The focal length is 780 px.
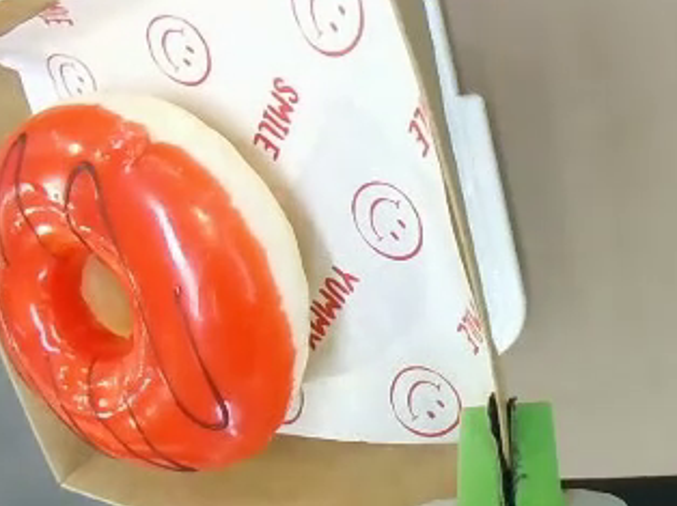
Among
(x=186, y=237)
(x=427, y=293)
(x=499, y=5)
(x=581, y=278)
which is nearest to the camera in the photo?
(x=186, y=237)

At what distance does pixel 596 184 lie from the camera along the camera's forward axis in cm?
46.4

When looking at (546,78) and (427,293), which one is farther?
(546,78)

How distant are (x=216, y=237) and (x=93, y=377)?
0.053 m

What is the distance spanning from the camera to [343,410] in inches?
7.61

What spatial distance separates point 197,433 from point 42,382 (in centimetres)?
4.6

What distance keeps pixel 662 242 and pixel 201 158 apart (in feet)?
1.278

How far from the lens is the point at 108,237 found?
15.2cm

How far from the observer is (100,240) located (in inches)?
6.05

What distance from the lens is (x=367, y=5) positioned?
0.475 ft

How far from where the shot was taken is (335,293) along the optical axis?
6.91 inches

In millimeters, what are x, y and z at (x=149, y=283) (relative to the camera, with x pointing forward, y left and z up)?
(150, 37, -6)

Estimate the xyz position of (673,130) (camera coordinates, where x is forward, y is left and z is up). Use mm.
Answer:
(431, -198, 73)

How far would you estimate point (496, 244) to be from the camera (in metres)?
0.480

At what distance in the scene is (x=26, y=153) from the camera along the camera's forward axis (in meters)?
0.158

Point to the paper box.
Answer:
[236, 504]

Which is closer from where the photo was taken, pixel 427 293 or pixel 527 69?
pixel 427 293

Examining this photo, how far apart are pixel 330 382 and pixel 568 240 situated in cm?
33.5
